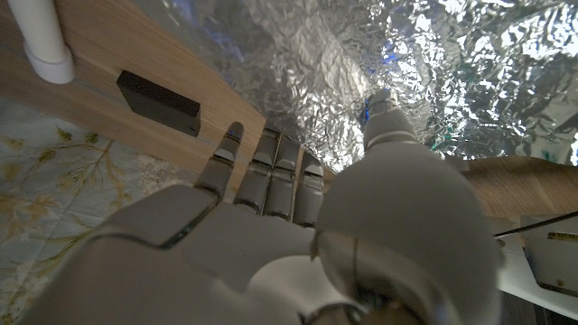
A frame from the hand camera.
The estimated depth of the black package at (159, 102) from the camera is 0.258 m.
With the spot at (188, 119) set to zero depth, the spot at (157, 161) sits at 0.276 m.
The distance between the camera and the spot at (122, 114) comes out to 0.365 m.
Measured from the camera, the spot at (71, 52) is 0.243 m away.
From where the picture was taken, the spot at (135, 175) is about 0.518 m away.
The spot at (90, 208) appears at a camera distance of 0.460 m.
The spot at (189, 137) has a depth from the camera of 0.385 m.
